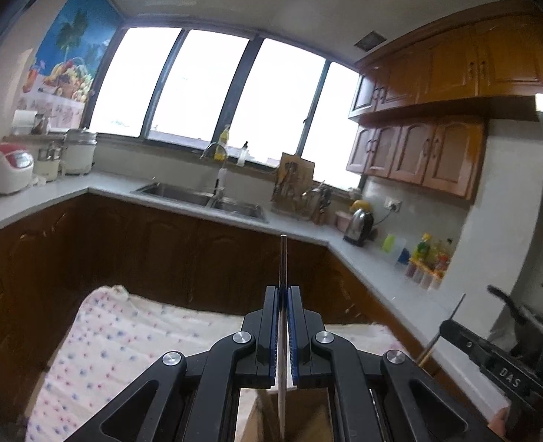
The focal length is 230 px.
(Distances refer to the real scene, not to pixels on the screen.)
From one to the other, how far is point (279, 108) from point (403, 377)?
1.960m

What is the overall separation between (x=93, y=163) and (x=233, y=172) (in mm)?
1155

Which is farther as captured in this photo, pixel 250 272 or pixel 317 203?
pixel 317 203

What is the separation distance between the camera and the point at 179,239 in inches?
42.77

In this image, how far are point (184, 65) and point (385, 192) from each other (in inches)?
76.79

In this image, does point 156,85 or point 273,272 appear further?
point 156,85

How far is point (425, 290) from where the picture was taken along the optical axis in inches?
33.85

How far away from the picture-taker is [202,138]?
1684 millimetres

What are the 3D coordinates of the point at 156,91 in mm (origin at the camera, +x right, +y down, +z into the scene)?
(-928, -1055, 1487)

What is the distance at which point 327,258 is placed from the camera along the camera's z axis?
1219 millimetres

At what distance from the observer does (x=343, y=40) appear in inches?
54.08

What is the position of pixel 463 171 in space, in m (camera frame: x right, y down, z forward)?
(0.840, -0.235, 0.739)

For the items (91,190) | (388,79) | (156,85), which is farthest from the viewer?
(156,85)

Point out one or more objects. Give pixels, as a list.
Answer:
- thin metal utensil (282,263)

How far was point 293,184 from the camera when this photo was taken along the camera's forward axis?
157.6cm

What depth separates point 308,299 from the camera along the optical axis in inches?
51.23

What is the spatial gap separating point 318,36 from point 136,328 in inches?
83.79

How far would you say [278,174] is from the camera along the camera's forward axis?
1546mm
